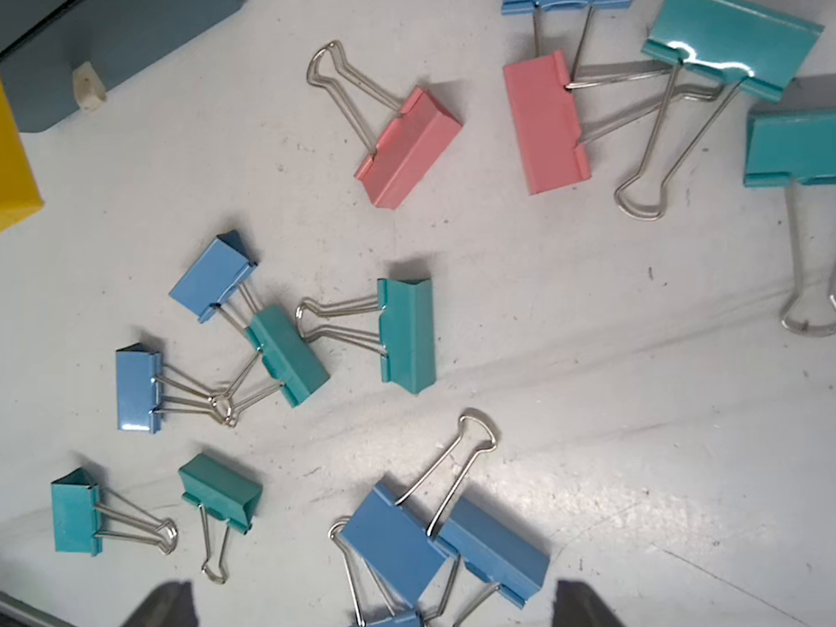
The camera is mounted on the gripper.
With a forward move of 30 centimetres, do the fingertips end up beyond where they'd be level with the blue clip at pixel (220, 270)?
yes
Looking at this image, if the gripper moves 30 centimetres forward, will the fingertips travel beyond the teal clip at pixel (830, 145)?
yes
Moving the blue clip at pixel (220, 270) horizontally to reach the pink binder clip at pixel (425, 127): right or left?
right
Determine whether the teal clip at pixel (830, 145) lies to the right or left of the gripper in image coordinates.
right
